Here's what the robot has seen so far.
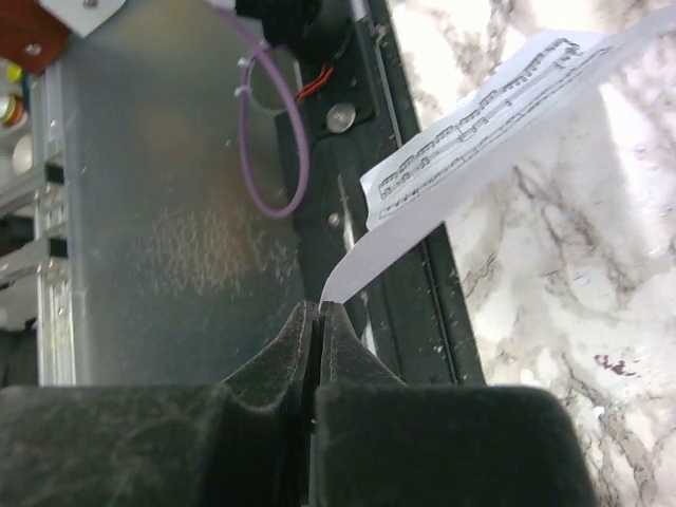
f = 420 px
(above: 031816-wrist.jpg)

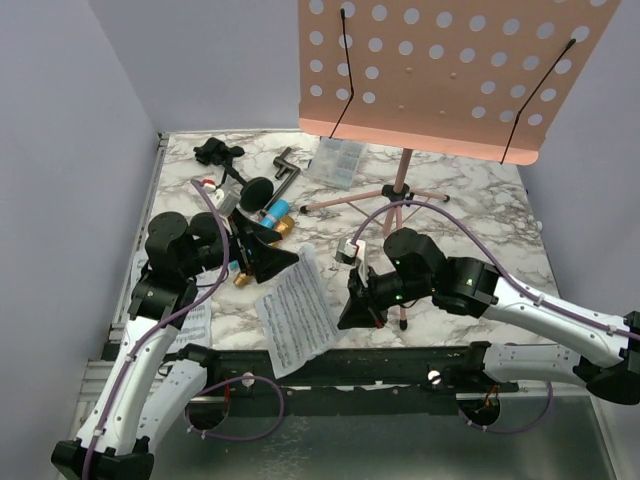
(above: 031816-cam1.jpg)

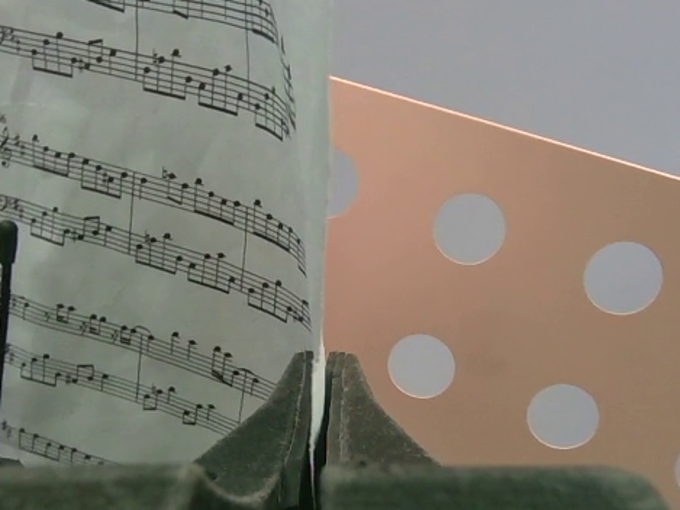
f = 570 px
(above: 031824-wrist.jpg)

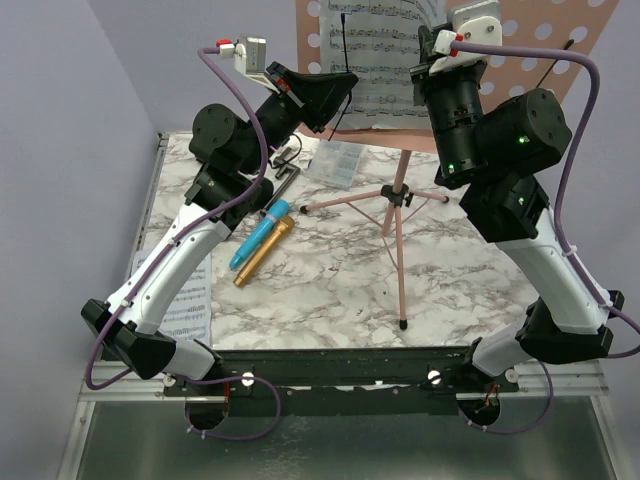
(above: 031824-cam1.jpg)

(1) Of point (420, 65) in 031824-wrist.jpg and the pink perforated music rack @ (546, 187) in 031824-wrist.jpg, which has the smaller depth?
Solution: The pink perforated music rack @ (546, 187) in 031824-wrist.jpg
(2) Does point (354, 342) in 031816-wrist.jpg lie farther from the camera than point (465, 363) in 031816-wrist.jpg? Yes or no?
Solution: No
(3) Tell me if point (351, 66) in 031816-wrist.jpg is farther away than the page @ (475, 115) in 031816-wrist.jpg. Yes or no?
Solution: Yes
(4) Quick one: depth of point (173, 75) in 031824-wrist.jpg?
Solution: Around 16.1 cm
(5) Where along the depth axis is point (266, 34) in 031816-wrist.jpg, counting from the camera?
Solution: Around 35.8 cm
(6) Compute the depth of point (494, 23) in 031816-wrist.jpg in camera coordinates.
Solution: Around 35.6 cm
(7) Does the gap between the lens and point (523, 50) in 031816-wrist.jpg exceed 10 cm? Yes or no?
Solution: Yes
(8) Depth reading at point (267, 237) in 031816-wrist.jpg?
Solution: Around 43.9 cm
